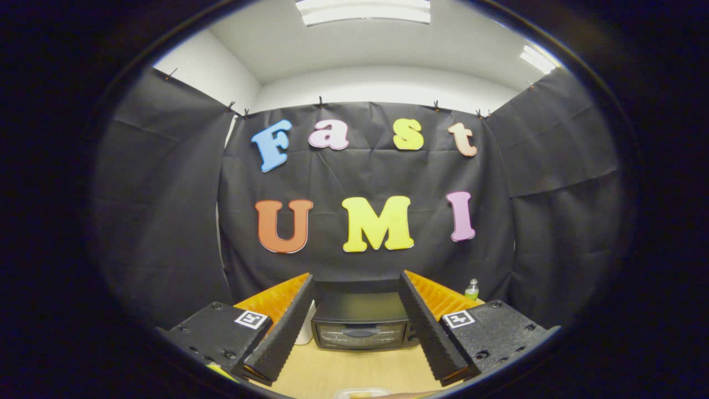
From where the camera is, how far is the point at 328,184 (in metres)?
0.93

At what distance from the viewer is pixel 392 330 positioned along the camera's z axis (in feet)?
1.24

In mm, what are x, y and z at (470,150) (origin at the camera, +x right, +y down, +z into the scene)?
(737, -425, 977)

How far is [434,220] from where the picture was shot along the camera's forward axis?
882 mm

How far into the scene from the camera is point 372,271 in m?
0.80

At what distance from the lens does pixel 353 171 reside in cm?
95.0

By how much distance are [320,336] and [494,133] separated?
5.356 feet

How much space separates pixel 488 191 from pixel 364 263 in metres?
0.89

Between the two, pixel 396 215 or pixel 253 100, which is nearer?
pixel 396 215

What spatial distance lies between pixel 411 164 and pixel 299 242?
761mm

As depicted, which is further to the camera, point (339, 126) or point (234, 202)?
point (339, 126)

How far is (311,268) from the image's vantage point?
79.9 cm

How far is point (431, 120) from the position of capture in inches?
42.23

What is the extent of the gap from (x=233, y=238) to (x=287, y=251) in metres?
0.33

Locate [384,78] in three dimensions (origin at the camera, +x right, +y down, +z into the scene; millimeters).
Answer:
(261, -1465, 1365)

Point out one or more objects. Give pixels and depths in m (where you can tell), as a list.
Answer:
- toaster oven (361, 324): 0.398 m
- pale container (363, 393)
- small square marker (251, 319)
- bench (354, 368)
- green cap (472, 289): 0.534 m

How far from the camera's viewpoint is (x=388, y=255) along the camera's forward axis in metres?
0.83

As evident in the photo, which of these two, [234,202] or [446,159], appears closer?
[234,202]
